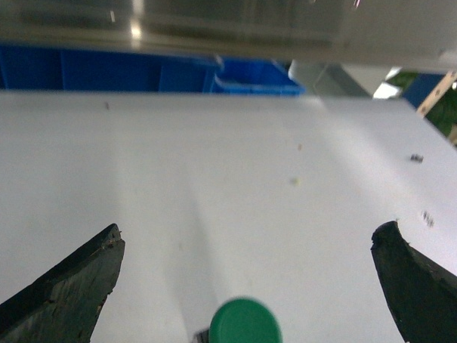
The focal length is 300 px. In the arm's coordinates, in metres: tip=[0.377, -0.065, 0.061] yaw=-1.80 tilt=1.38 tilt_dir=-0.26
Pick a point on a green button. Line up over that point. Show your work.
Green button: at (245, 324)
Where the gripper would land: (207, 329)
Error right in the picture ~ 0.022 m
Error up in the picture ~ 0.004 m
Picture right, in the arm's axes = (cos(yaw), sin(yaw)) = (cos(-1.80), sin(-1.80)) = (-0.227, -0.974)
Picture up, in the arm's axes = (-sin(yaw), cos(yaw)) = (0.974, -0.227)
Move = error right * picture right + error up * picture up = 0.022 * (-0.227, -0.974) + 0.004 * (0.974, -0.227) = (-0.001, -0.022) m
Target = tip + move = (0.377, -0.065) + (-0.001, -0.022) = (0.376, -0.087) m
Length of the move = sqrt((-0.001)**2 + (-0.022)**2) = 0.022 m
Lined up before moving (within 0.02 m)? 0.022 >= 0.02, so no
